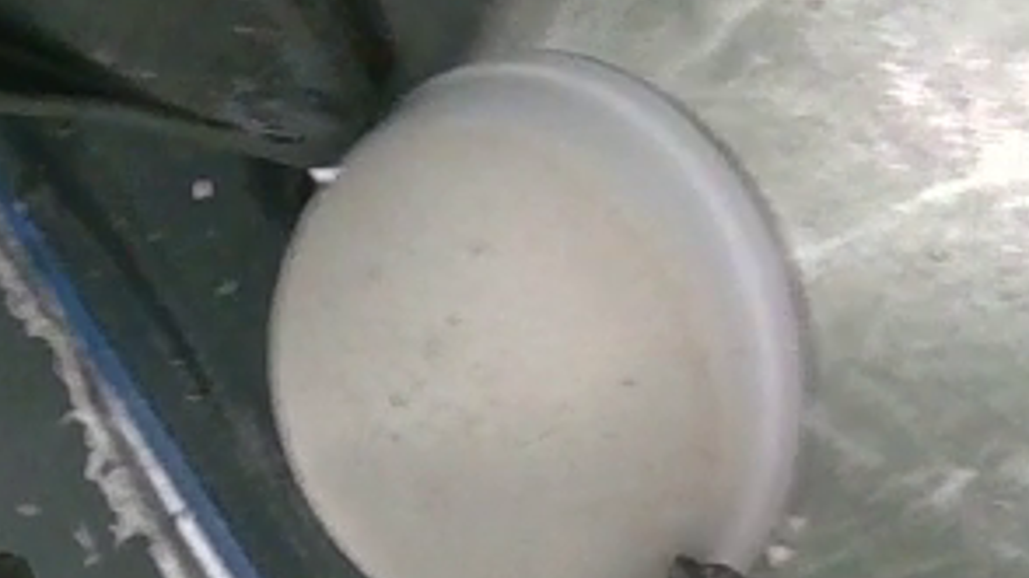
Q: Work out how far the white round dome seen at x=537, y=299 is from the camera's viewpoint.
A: 14.7cm
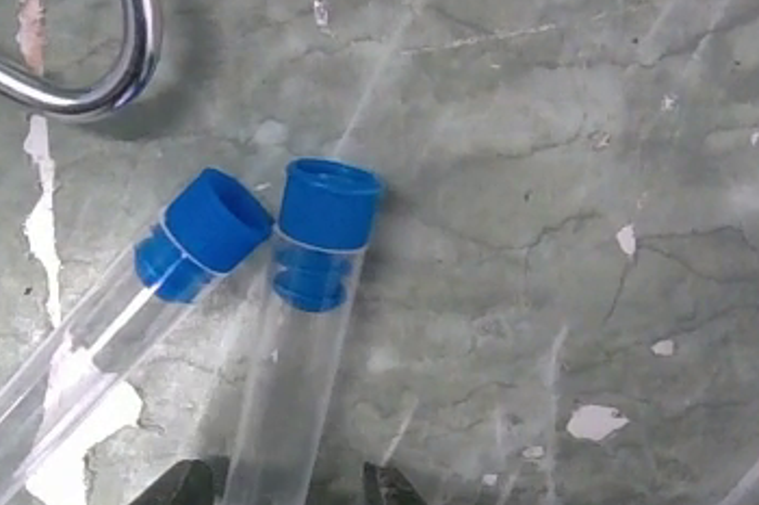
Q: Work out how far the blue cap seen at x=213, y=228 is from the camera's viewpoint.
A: 12.6cm
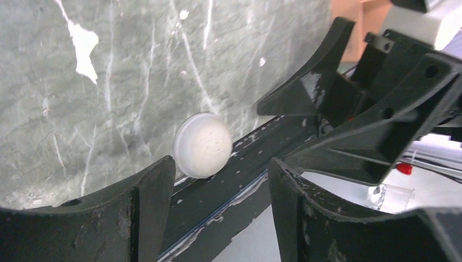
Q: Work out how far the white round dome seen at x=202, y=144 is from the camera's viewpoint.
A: 21.7cm
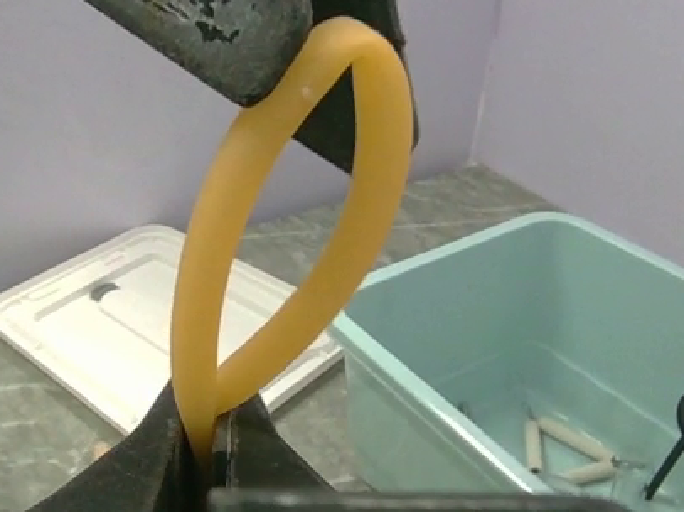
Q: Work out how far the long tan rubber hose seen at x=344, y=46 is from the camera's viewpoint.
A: 8.8cm
